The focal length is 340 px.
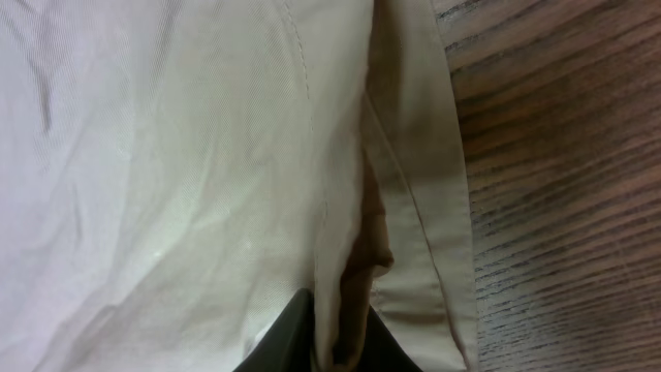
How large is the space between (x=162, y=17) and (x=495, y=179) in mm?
138

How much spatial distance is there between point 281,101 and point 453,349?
12.1 centimetres

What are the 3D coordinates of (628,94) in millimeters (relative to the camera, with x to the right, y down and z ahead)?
(87, -26, 96)

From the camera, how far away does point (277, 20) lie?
11.8 cm

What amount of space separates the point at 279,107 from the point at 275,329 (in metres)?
0.084

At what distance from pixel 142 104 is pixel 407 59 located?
114mm

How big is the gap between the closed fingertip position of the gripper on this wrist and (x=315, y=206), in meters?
0.047

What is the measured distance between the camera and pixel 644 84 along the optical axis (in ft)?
0.308

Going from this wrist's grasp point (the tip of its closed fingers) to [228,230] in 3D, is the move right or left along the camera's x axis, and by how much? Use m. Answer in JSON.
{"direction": "left", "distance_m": 0.044}

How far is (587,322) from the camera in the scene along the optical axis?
0.118 m

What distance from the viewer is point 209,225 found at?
15.3cm

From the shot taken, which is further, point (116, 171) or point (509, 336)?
point (116, 171)

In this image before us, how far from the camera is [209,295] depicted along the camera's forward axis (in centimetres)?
16.4

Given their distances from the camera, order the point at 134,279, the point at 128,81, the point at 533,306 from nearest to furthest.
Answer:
the point at 533,306, the point at 128,81, the point at 134,279

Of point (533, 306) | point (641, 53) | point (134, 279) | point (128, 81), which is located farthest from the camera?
point (134, 279)

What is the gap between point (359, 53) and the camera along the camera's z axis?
0.113 m

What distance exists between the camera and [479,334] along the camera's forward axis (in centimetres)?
13.2

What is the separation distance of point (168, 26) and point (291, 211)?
8.7 centimetres

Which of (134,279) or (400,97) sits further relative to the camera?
(134,279)

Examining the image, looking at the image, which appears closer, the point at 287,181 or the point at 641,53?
the point at 641,53

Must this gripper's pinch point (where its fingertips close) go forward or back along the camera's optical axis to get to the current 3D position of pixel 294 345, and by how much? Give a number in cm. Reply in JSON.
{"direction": "back", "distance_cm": 3.2}

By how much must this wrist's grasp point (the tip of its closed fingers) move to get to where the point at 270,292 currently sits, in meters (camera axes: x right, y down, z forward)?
(-0.026, 0.015, 0.058)

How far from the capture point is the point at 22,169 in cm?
18.0

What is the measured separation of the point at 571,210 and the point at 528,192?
0.57 inches

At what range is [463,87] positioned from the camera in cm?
10.8

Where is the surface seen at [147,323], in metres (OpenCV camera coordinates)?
(-0.099, 0.076, 0.182)

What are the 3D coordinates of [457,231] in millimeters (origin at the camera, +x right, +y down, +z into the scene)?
(47, 17, 123)
